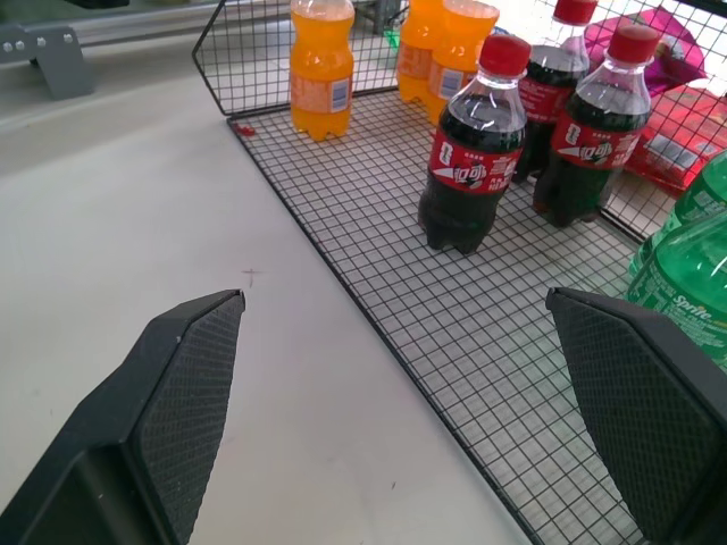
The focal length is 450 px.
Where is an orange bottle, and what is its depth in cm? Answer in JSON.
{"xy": [322, 57], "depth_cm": 41.1}
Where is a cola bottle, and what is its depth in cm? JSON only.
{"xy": [481, 131], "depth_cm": 29.7}
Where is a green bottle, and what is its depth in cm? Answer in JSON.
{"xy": [705, 198], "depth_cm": 29.2}
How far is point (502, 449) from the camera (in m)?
0.258
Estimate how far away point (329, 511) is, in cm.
22.7
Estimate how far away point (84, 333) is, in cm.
28.3
